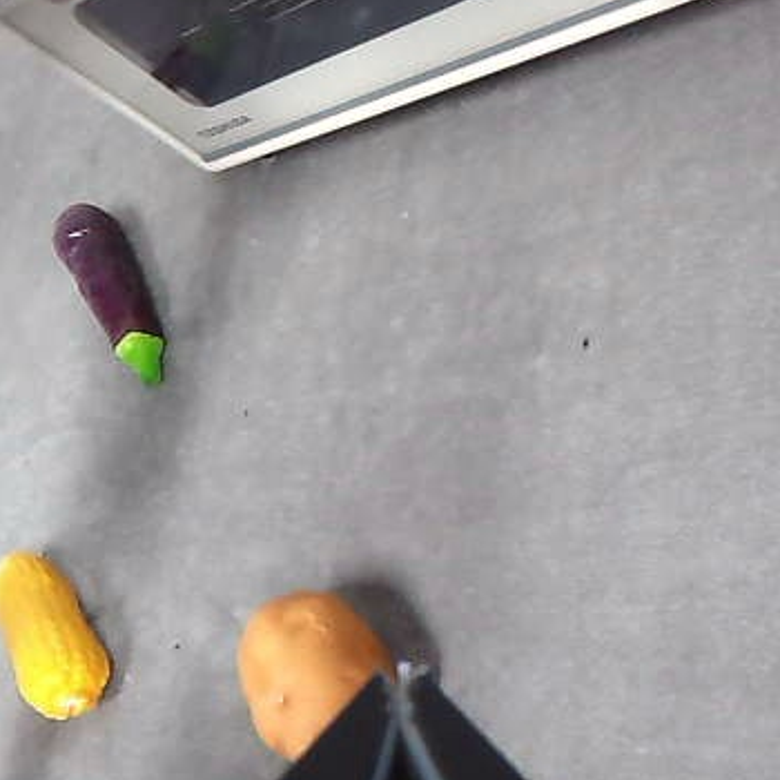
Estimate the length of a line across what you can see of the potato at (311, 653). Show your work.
True size: about 6.3 cm
Edges: (248, 710), (356, 613)
Size in the image = sqrt((356 - 248)^2 + (710 - 613)^2) = 145 px
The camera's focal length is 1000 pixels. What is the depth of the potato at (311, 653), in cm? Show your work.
Distance = focal length * true size / size in the image = 1000 * 6.3 / 145 = 43.4 cm
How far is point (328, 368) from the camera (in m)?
0.544
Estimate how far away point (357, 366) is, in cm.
53.1
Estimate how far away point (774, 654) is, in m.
0.358
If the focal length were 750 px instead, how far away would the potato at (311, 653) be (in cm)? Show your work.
Distance = focal length * true size / size in the image = 750 * 6.3 / 145 = 32.6 cm
